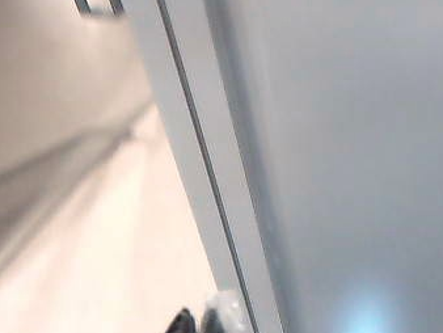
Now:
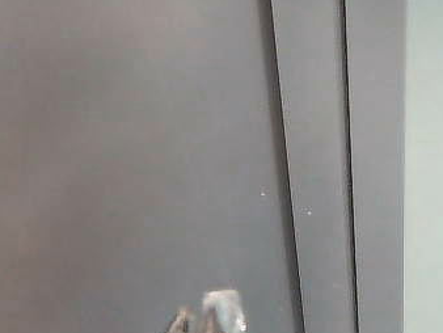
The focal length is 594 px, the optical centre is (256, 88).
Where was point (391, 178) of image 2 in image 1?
out of view
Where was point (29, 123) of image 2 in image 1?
[392, 227]
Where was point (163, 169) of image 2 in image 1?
out of view
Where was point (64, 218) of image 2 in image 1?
[399, 291]
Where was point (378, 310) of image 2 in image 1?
out of view
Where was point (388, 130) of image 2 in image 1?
out of view
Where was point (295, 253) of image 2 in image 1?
out of view
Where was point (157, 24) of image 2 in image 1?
out of view
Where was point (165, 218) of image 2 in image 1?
out of view
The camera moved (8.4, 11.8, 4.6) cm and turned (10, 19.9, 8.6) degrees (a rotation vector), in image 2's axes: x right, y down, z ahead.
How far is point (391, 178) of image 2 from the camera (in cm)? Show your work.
Same point in image 1: out of view, so can't triangulate
Depth ≈ 27.7 cm
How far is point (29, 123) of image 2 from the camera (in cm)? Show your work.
Same point in image 1: (392, 227)
Lens distortion: small
With the camera's turn undone = (392, 227) rotated by (-10, -19.9, -8.6) degrees = (213, 330)
Shift in y = 330 - 123 = 207 px
Pixels from centre = 330 - 88 = 242 px
Depth = (focal length × move down - pixels from centre × move ahead) / shift = (594 × 11.8 - 242 × 4.6) / 207 = (7009.2 - 1113.2) / 207 = 5896 / 207 = 28.5 cm
